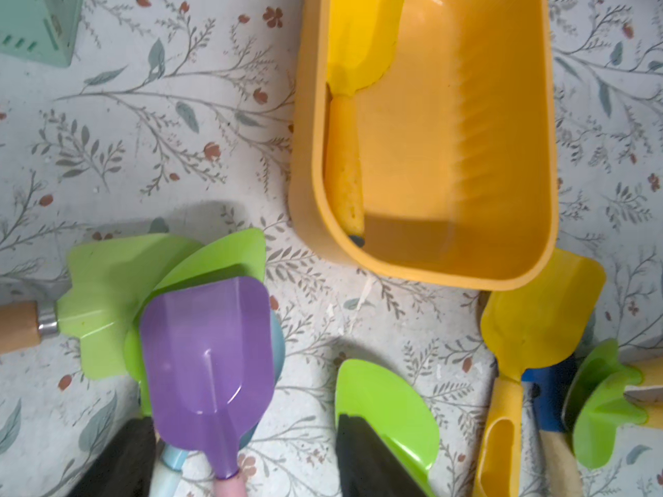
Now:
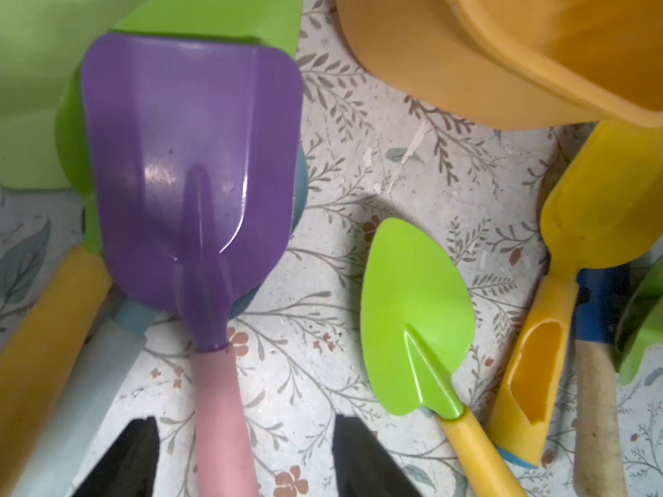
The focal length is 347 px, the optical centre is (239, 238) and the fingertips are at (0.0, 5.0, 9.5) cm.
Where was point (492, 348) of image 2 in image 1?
[462, 445]
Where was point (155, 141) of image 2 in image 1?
[180, 353]
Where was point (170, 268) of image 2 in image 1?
[196, 422]
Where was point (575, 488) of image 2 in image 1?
out of view
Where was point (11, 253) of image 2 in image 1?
[93, 419]
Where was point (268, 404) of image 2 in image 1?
out of view
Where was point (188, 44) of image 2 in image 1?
[199, 288]
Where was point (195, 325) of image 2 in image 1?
[214, 460]
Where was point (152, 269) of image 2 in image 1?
[184, 426]
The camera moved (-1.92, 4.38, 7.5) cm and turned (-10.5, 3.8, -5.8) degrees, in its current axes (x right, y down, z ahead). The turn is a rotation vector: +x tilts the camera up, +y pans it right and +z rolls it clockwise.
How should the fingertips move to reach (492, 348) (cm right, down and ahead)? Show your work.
In image 1: (462, 445)
Lens distortion: small
With the camera's turn undone = (462, 445) rotated by (10.5, -3.8, 5.8) degrees = (397, 378)
Disparity in x = 397 - 492 = -95 px
Pixels from centre = 397 - 239 = 158 px
Depth = (focal length · move right - pixels from centre · move ahead) / disparity = (347 · (-1.92) - 158 · 7.5) / (-95) = (-666.24 - 1185) / (-95) = -1851.24 / (-95) = 19.5 cm
Right of the camera ≈ 14.3 cm
Down from the camera ≈ 5.8 cm
Offset = (right, down, depth) - fingertips = (14.3, 5.8, 19.5) - (0.0, 5.0, 9.5) = (14.3, 0.8, 10.0) cm
Between the fingers? no
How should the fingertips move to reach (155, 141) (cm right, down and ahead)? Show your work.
In image 1: (180, 353)
Lens distortion: small, but non-square pixels can throw off triangulation
Estimated depth ≈ 9.9 cm
Right of the camera ≈ -2.4 cm
Down from the camera ≈ -2.6 cm
Offset = (right, down, depth) - fingertips = (-2.4, -2.6, 9.9) - (0.0, 5.0, 9.5) = (-2.4, -7.6, 0.4) cm
Between the fingers? no
